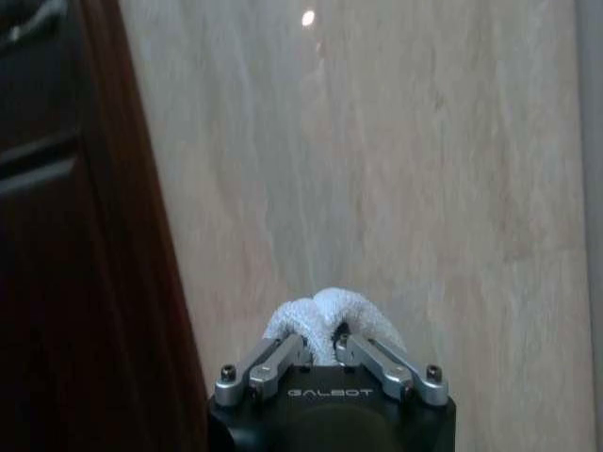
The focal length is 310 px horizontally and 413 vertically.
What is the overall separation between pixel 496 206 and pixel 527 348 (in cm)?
14.6

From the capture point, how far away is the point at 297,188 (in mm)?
393

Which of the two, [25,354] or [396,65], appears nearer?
[396,65]

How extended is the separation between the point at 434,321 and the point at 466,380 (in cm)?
7.4

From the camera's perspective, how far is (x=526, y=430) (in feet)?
1.32

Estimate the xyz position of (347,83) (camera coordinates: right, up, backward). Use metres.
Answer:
(0.051, 0.133, -0.367)

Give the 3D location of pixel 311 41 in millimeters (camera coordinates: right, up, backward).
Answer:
(9, 170, -365)

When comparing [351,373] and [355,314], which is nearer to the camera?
[351,373]

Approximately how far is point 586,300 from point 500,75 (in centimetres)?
23.2

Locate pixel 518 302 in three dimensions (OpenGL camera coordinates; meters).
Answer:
(0.267, -0.066, -0.380)

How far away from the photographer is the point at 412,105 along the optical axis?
36.2 centimetres

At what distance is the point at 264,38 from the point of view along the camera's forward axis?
0.37 metres

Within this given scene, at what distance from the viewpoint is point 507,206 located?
364mm

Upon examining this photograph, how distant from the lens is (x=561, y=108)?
1.118 feet

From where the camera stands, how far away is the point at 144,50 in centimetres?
38.8

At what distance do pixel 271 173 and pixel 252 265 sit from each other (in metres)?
0.10

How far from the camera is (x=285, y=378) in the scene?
14.7 cm

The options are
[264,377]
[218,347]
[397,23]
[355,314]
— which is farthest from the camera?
[218,347]

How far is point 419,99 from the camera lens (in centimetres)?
35.9

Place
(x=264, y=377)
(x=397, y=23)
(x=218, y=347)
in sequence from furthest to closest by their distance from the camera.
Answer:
(x=218, y=347) > (x=397, y=23) > (x=264, y=377)

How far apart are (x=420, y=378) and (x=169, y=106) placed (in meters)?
0.38

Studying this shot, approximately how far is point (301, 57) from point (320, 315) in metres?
0.27

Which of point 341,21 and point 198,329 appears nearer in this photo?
point 341,21
